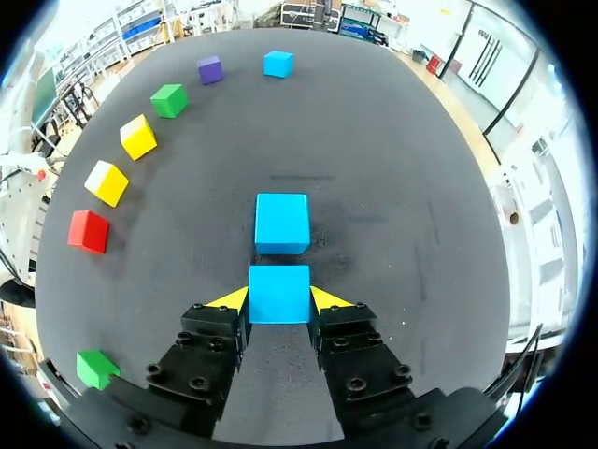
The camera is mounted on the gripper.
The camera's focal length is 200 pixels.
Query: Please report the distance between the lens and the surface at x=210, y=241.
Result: 130 millimetres.
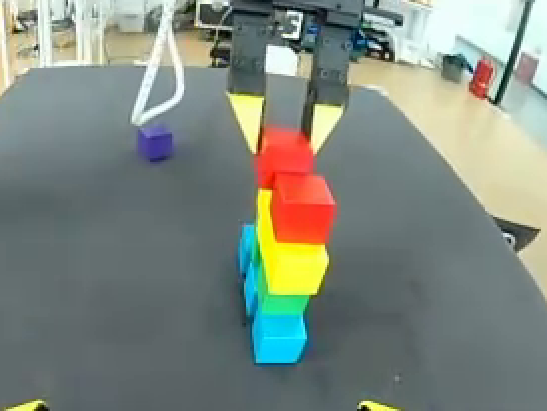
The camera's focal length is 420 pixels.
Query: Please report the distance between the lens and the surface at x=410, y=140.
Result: 644 millimetres.
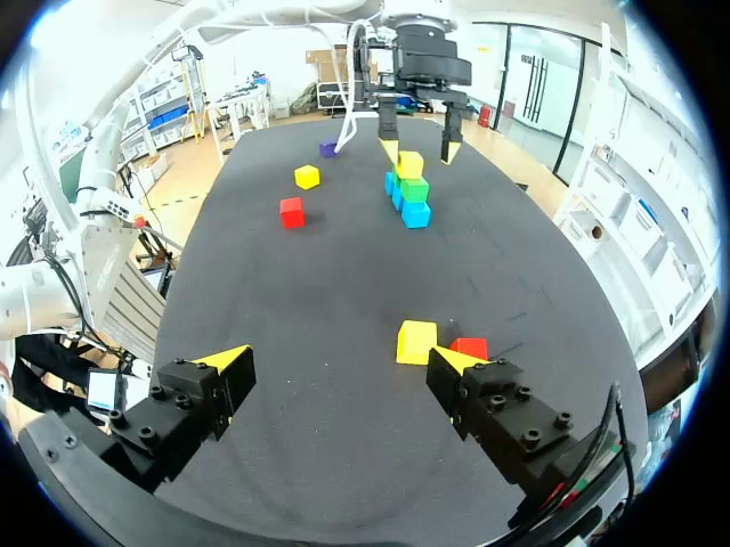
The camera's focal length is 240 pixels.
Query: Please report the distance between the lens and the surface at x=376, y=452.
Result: 152 millimetres.
